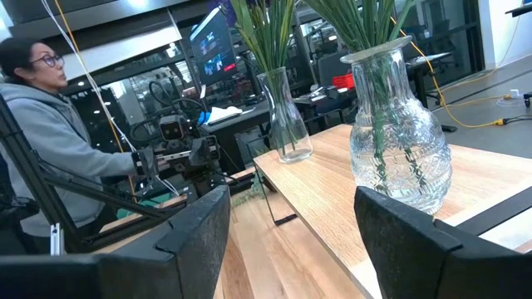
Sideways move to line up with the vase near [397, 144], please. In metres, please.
Right by 0.082 metres
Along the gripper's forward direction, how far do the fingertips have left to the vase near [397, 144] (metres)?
0.089 metres
